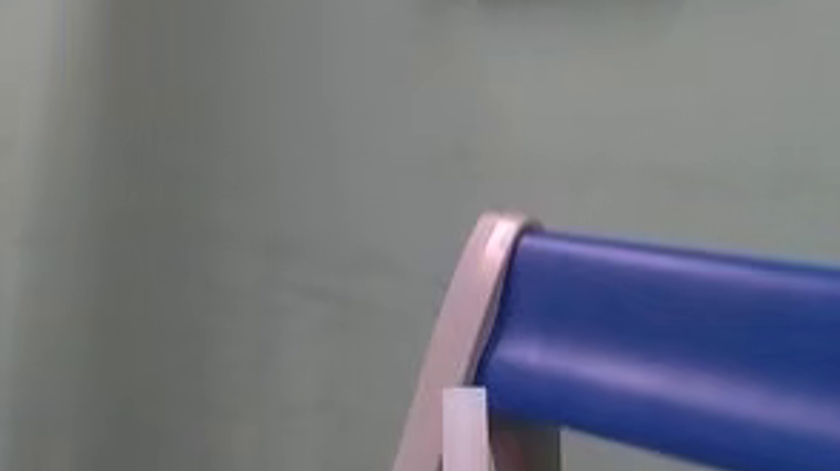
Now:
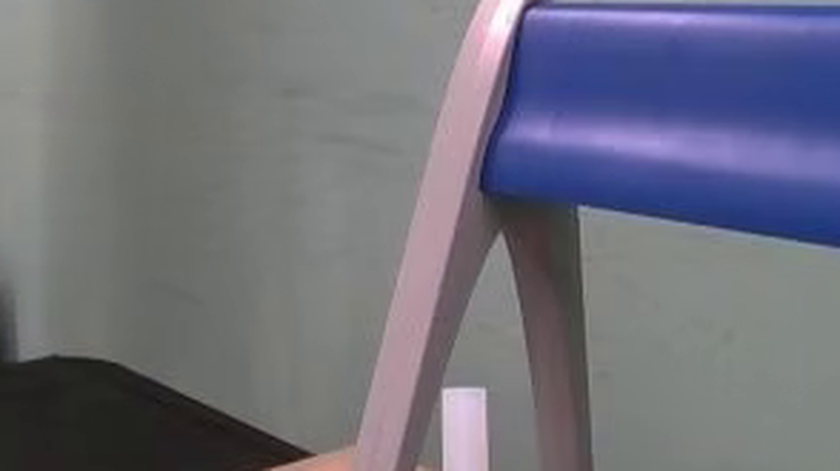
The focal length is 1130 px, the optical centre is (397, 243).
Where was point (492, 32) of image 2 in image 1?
[487, 254]
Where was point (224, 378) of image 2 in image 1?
out of view
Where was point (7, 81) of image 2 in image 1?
out of view
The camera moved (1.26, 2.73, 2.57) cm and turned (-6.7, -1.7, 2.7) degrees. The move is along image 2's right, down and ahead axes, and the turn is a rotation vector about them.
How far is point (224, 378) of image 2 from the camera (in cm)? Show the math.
Same point in image 1: out of view, so can't triangulate
Depth by eye: about 128.5 cm
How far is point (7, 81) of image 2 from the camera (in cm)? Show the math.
Same point in image 1: out of view, so can't triangulate
Depth by eye: about 164.3 cm
